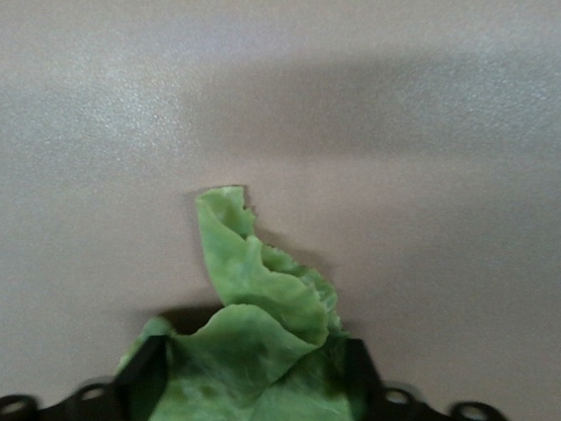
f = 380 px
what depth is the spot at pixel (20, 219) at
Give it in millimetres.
around 143 millimetres
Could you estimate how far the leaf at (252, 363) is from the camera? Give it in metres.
around 0.136 metres
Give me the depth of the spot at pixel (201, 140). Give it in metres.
around 0.135 metres
